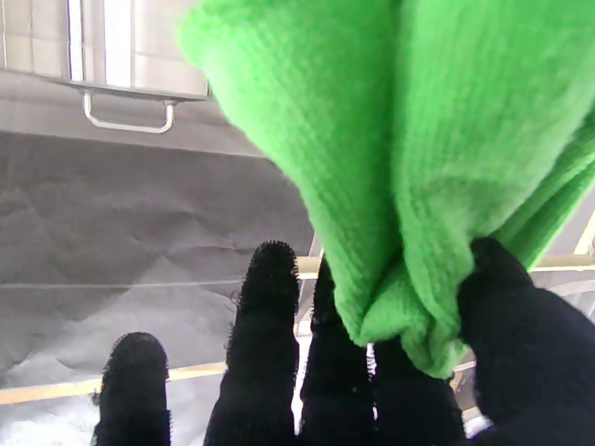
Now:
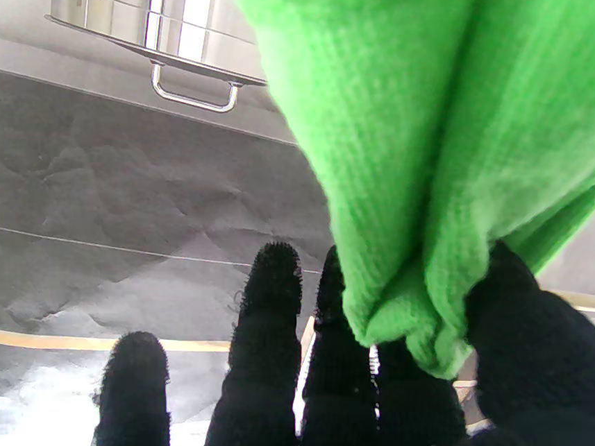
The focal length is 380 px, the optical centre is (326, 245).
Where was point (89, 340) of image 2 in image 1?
[61, 386]
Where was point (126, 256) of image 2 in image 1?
[86, 293]
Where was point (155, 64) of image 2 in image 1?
[85, 94]
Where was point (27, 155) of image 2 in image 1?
out of view
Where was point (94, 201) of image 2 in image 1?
[43, 241]
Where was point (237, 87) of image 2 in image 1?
[172, 106]
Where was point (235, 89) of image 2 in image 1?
[170, 108]
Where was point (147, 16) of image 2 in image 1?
[69, 48]
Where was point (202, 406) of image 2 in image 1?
[193, 436]
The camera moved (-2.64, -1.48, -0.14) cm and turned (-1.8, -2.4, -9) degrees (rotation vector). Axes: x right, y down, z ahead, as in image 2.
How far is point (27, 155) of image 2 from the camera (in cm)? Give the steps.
Match in image 1: out of view, so can't triangulate
Depth by eye ≈ 40.4 cm
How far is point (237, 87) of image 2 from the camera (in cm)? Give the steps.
Match in image 1: (172, 106)
Lens distortion: small
Without the rotation = (172, 106) rotated by (1.8, 2.4, 9) degrees = (213, 73)
Shift in x = 213 - 237 = -24 px
Pixels from centre = 213 - 326 = -113 px
Depth = (focal length · move right - pixels from centre · move ahead) / shift = (380 · (-2.64) - (-113) · (-0.14)) / (-24) = (-1003.2 - 15.82) / (-24) = -1019.02 / (-24) = 42.5 cm
